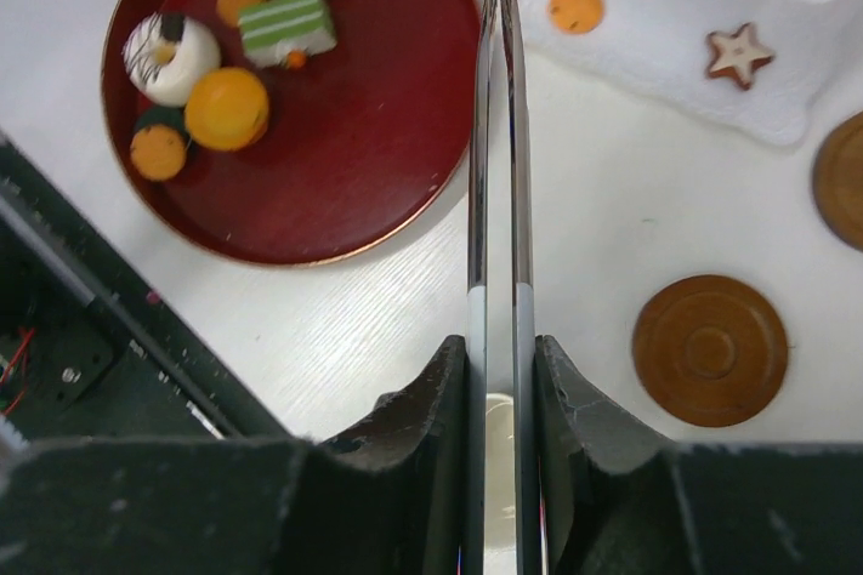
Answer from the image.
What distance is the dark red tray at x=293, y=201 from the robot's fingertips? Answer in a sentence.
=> Distance from the claw tips to the dark red tray at x=293, y=201 is estimated at 31.9 cm.
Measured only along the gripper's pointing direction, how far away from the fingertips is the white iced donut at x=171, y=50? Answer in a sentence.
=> In the pointing direction, the distance still to close between the jaws and the white iced donut at x=171, y=50 is 30.2 cm.
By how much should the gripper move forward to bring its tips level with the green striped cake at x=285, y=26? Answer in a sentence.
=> The approach-axis offset between the TCP and the green striped cake at x=285, y=26 is 31.3 cm.
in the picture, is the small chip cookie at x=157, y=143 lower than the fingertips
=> No.
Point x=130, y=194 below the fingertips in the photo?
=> No.
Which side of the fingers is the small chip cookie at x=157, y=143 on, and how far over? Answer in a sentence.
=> The TCP must translate sideways to align with the small chip cookie at x=157, y=143, by 26.7 cm to the left.
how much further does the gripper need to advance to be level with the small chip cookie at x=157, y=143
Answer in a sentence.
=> To be level with the small chip cookie at x=157, y=143, the gripper must still advance 25.5 cm.
